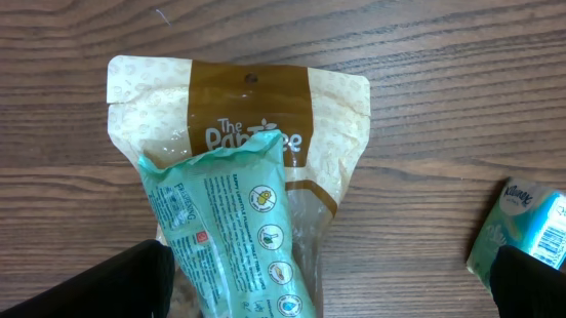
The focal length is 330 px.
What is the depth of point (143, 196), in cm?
22.1
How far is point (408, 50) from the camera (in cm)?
22.7
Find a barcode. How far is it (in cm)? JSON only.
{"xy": [555, 240], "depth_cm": 19.0}
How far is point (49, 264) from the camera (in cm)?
22.0
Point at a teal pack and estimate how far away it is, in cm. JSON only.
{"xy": [536, 220], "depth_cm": 19.4}
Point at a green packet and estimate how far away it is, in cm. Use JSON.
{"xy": [217, 196], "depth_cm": 15.8}
